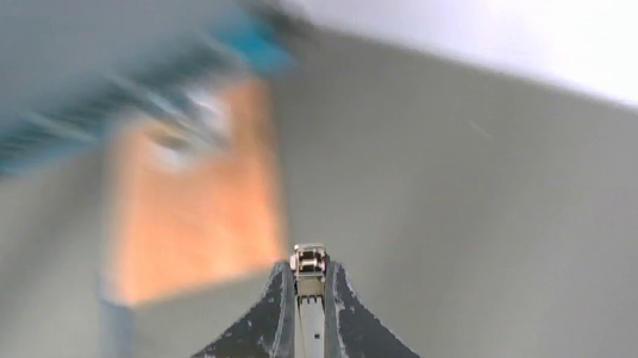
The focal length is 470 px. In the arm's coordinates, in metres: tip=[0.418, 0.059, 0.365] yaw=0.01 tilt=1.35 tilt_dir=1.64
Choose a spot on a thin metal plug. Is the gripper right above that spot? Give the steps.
Thin metal plug: pixel (311, 278)
Where the gripper would land: (314, 272)
Offset right in the picture ≈ 0.002 m
Offset up in the picture ≈ -0.005 m
Picture right, in the arm's axes = (cos(yaw), sin(yaw)) = (cos(0.01), sin(0.01)) = (1.000, 0.010)
Picture up, in the arm's axes = (-sin(yaw), cos(yaw)) = (-0.010, 1.000)
Move = offset right × picture right + offset up × picture up = 0.002 × (1.000, 0.010) + (-0.005) × (-0.010, 1.000) = (0.002, -0.005) m
Goal = tip + move = (0.418, 0.059) + (0.002, -0.005) = (0.420, 0.054) m
Length of the move = √(0.002² + (-0.005)²) = 0.005 m
Lined up (within 0.02 m)? 0.005 < 0.02, so yes
